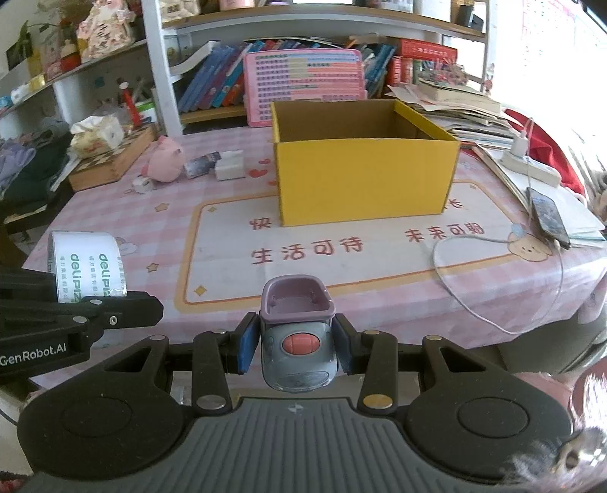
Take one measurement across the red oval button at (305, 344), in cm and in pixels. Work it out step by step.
Actual size ~ 1.7 cm
Edges: (282, 344), (320, 344)
Apparent size = 320 - 282 = 38 px
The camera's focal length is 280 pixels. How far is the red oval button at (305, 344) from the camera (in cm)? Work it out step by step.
Distance from the camera = focal length * actual size / apparent size = 280 * 1.7 / 38 = 12.5 cm
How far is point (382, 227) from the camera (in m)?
0.362
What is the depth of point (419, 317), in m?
0.282
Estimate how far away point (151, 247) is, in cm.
35.7
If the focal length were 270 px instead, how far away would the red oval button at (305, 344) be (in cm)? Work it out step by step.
Distance from the camera = focal length * actual size / apparent size = 270 * 1.7 / 38 = 12.1 cm
